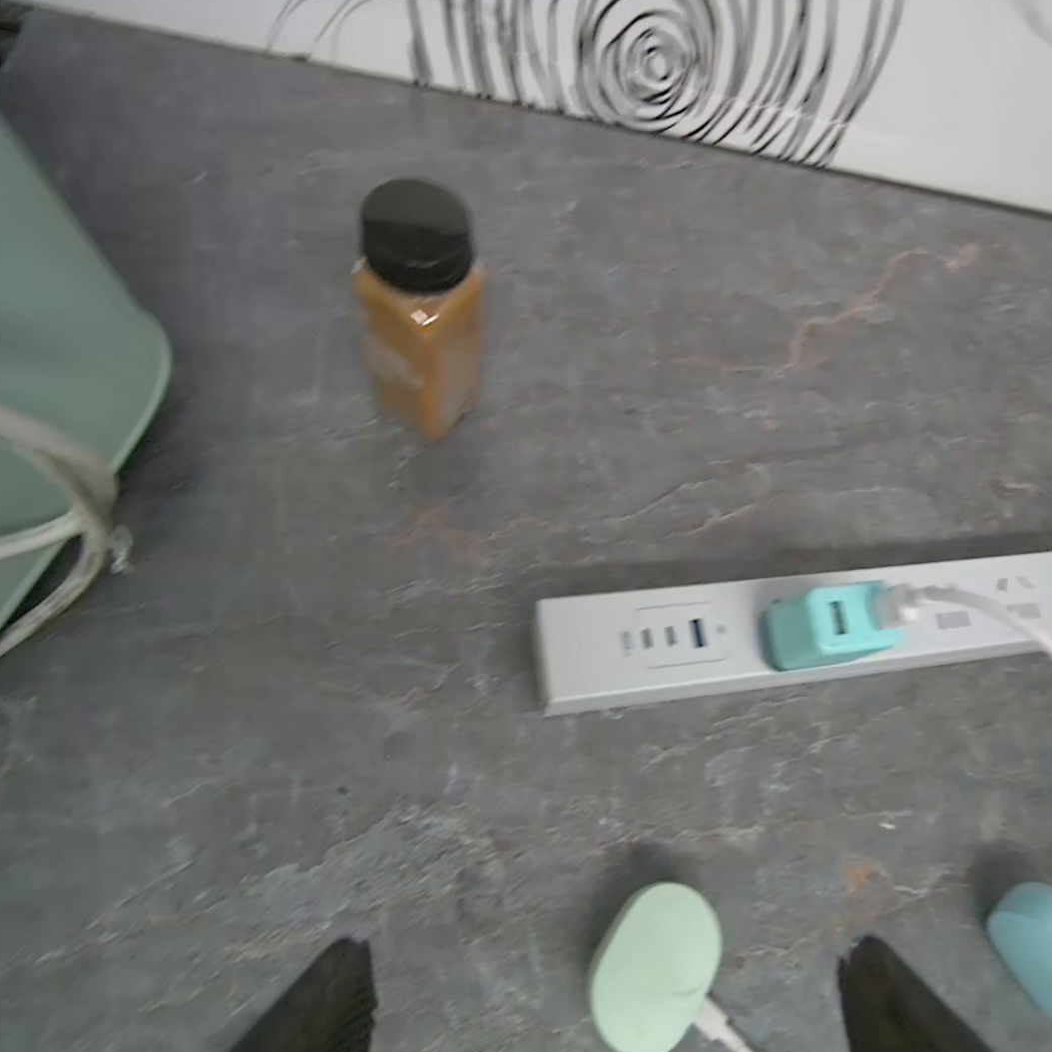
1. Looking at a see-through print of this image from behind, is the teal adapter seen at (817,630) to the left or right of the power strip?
Left.
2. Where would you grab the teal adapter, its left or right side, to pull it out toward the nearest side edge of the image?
Right.
